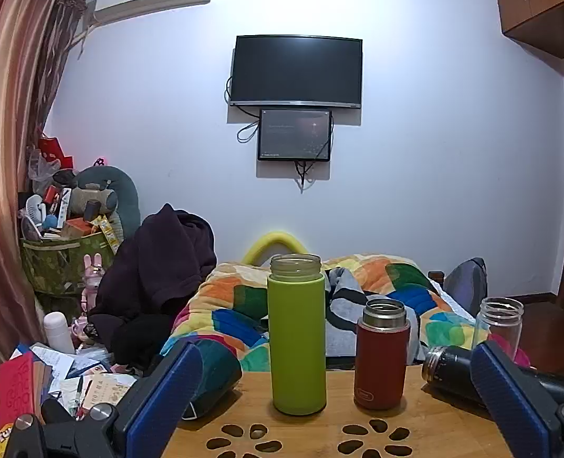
* **point column 514, row 196 distance from viewpoint:** 1.8 meters
* **depth to point column 393, row 286:** 1.0 meters
* **estimated 3D distance, point column 393, row 286 to point column 401, row 1:** 1.9 meters
* **farther object (point column 317, row 284 | point column 336, row 139):** point column 336, row 139
* **camera-to-point column 520, row 203 distance:** 1.8 meters
* **d(point column 514, row 196, point column 336, row 139):** 1.3 meters
* **viewer distance to point column 401, row 1:** 1.6 meters
